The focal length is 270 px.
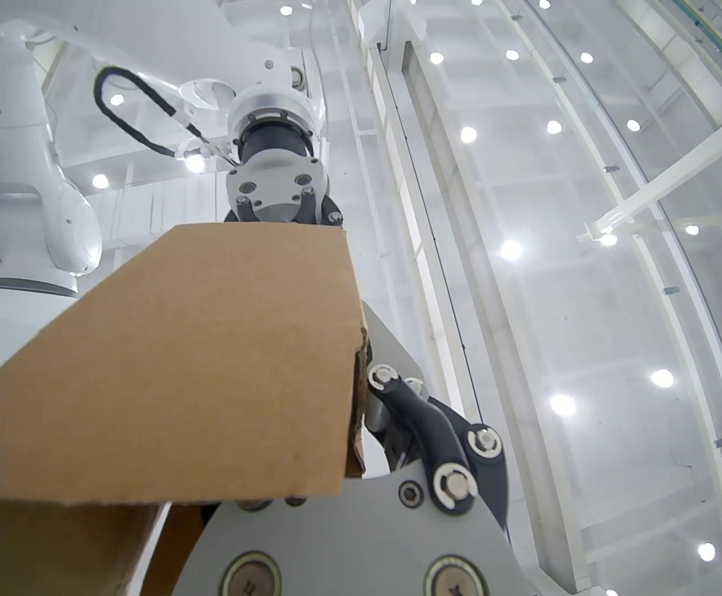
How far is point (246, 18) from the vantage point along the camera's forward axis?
7.11 m

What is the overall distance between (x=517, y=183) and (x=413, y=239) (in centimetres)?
306.1

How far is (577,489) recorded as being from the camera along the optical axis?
4.73 metres

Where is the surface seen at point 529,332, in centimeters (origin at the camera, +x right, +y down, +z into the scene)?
(376.2, 57.3, 558.6)

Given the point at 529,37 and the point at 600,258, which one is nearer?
the point at 529,37

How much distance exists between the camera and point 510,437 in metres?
5.38

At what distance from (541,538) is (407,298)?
5702 millimetres

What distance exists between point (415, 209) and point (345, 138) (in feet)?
13.16

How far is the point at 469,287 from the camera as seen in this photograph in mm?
6309

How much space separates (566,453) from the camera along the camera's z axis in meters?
4.87

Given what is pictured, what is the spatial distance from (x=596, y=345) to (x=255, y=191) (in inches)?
291.09

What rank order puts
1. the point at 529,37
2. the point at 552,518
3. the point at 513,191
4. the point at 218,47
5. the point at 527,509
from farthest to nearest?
the point at 513,191 > the point at 527,509 > the point at 552,518 > the point at 529,37 > the point at 218,47

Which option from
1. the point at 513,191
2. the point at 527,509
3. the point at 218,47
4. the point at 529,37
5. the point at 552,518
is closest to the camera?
the point at 218,47

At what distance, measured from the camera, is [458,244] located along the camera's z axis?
258.85 inches

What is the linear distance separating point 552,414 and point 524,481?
1.67 metres

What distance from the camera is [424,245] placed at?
5.69 metres

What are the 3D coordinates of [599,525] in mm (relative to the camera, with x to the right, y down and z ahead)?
(4748, 4203, 4586)

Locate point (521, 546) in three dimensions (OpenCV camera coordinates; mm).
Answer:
(3513, 4967, 5147)

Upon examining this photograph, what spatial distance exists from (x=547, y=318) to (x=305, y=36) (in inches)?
397.36

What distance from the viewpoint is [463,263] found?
6450 mm

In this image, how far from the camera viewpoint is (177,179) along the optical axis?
757.6 centimetres

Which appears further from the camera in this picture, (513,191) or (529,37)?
(513,191)

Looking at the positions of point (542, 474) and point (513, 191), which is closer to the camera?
point (542, 474)
